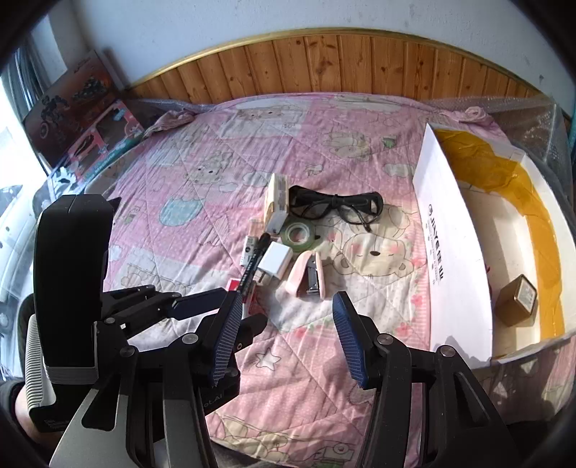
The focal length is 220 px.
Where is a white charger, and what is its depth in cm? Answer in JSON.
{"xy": [275, 264], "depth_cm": 27.7}
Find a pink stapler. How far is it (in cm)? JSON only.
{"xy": [308, 275], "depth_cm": 27.1}
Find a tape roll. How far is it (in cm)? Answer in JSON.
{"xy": [298, 234], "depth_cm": 31.5}
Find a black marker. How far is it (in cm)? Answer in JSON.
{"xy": [253, 262], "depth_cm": 28.2}
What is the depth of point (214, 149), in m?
0.50
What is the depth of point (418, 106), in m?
0.47
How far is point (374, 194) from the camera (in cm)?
30.2
